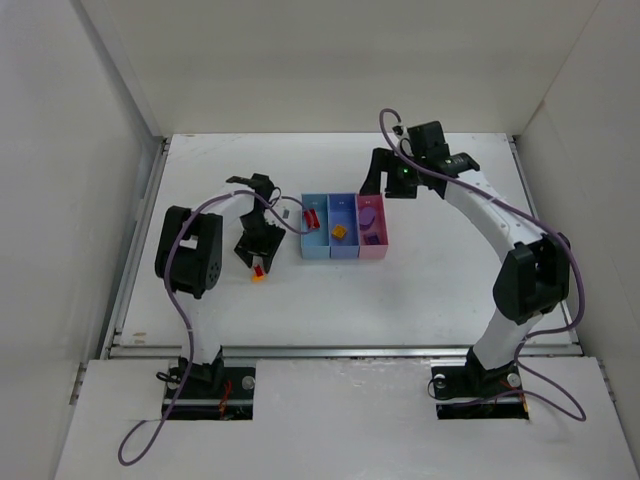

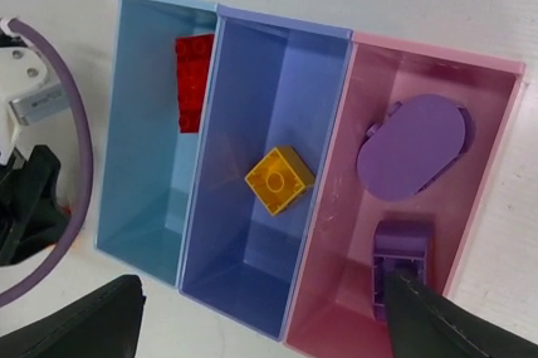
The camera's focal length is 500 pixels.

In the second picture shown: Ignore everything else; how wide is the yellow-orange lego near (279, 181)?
About 3.7 cm.
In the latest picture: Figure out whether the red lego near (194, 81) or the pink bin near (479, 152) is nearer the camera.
The pink bin.
